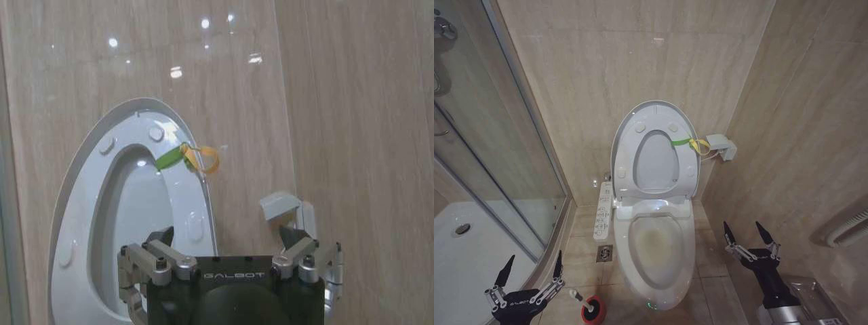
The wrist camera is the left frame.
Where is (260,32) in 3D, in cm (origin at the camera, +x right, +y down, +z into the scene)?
(16.2, -38.7, 85.3)

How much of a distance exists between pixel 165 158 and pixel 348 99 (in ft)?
1.358

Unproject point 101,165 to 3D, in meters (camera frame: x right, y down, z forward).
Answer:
(-0.287, 0.000, 0.535)

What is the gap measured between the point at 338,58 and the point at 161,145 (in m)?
0.436

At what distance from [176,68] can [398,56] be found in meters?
0.700

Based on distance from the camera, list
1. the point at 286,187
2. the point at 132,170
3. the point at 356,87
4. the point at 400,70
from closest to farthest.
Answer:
the point at 400,70, the point at 356,87, the point at 132,170, the point at 286,187

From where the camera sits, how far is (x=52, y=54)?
0.857 m

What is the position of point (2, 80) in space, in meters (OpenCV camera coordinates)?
(-0.835, -0.243, 0.841)

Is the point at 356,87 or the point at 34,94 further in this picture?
the point at 34,94

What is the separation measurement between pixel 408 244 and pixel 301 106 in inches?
16.64

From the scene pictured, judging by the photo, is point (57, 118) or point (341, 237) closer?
point (341, 237)

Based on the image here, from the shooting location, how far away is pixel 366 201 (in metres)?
0.430

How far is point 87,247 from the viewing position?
1.587 ft

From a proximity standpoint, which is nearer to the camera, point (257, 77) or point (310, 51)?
point (310, 51)

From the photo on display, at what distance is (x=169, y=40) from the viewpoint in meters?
0.848

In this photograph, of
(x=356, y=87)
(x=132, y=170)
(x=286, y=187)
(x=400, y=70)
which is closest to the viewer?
(x=400, y=70)

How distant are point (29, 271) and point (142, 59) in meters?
0.731

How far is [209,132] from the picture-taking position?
0.823 m

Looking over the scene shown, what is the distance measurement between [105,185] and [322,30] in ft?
2.007

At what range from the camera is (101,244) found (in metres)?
0.519

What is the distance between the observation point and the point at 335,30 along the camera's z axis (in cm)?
50.1

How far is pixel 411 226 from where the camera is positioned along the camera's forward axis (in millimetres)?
338

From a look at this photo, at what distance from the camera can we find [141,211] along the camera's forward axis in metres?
0.534
